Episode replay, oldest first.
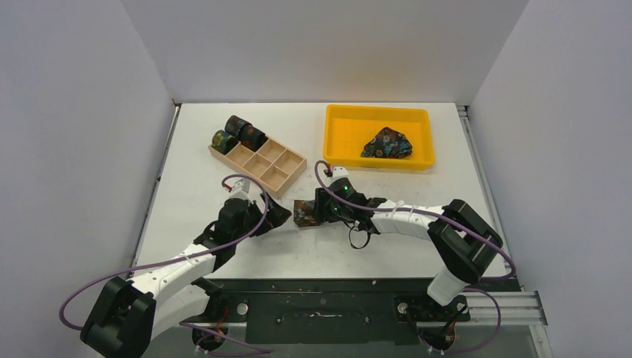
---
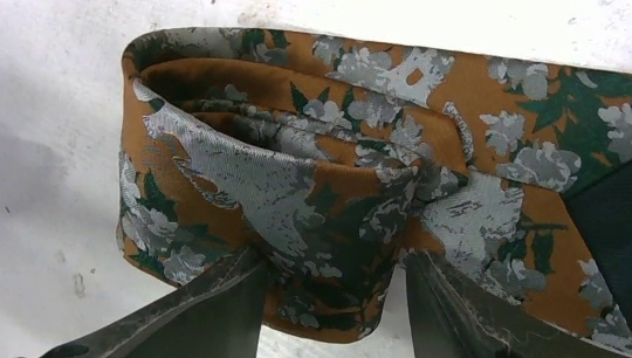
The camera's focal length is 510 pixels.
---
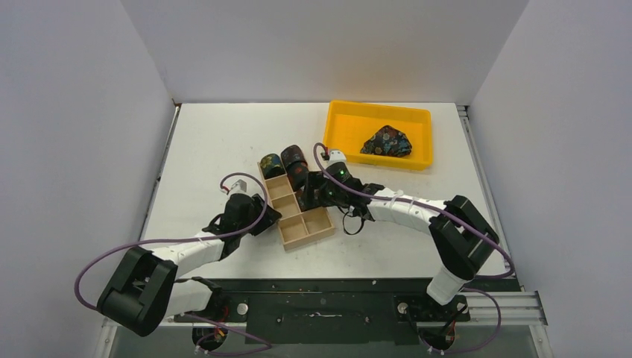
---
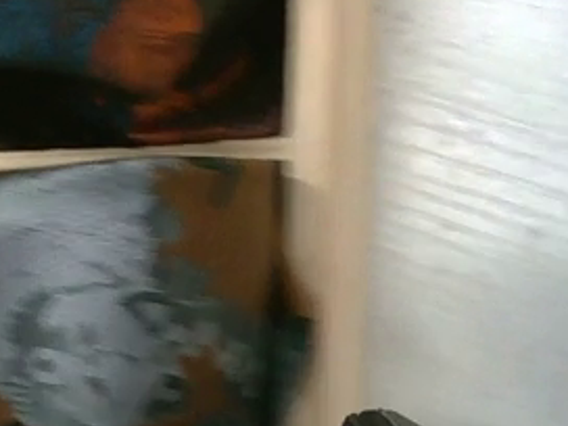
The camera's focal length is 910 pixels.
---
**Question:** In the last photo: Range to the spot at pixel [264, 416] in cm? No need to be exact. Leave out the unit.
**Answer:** 15

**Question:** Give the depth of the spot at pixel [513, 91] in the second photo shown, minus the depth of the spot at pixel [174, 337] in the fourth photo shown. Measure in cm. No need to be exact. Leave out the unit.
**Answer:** 2

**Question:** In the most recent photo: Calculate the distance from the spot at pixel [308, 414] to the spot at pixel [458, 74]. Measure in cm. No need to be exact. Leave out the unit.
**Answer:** 9

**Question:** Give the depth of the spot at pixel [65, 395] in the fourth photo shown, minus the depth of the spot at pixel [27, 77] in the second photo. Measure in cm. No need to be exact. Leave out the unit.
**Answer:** -12

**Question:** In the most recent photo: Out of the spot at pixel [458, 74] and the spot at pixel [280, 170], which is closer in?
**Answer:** spot at pixel [280, 170]

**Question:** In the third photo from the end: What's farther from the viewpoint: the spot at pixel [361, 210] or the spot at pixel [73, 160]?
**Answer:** spot at pixel [73, 160]

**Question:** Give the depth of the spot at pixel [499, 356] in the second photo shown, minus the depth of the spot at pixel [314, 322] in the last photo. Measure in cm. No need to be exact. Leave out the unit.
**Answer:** -8

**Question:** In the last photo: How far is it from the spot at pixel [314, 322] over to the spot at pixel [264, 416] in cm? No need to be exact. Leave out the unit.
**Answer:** 2

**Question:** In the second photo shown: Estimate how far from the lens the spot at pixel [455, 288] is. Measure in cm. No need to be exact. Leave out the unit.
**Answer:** 10

